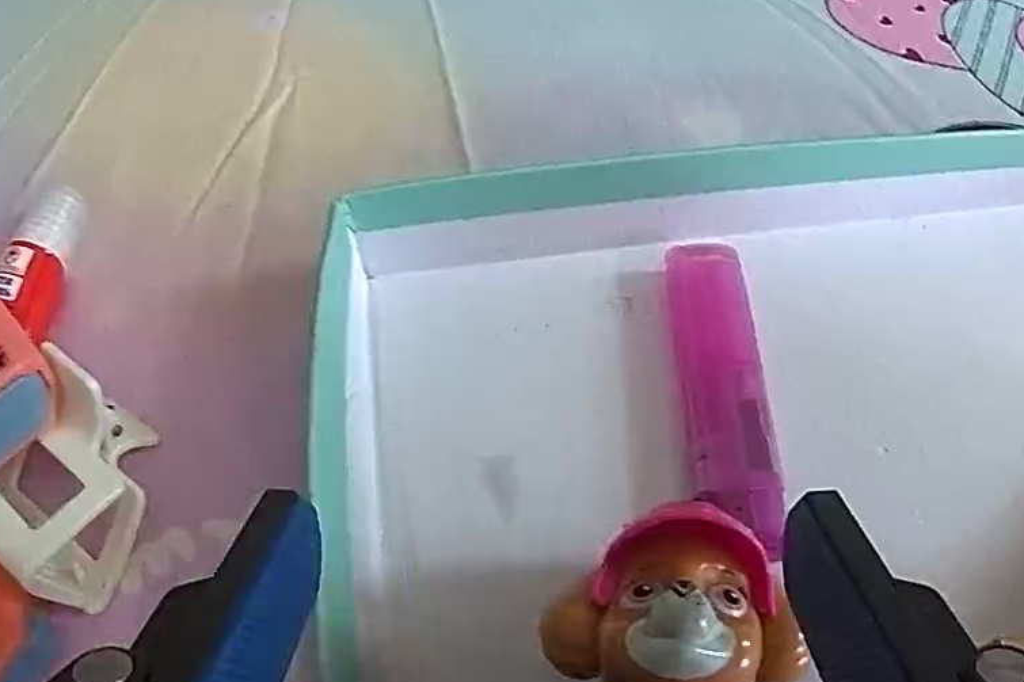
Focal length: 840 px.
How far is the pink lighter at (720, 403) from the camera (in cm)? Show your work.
True size ≈ 1.9 cm
Edge pixels: (684, 410), (765, 396)
Apparent size = √((765 − 684)² + (410 − 396)²) = 82 px
Depth = focal length × true size ÷ apparent size = 840 × 1.9 ÷ 82 = 19.5 cm
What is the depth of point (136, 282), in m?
0.211
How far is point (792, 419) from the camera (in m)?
0.188
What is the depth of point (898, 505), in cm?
17.6
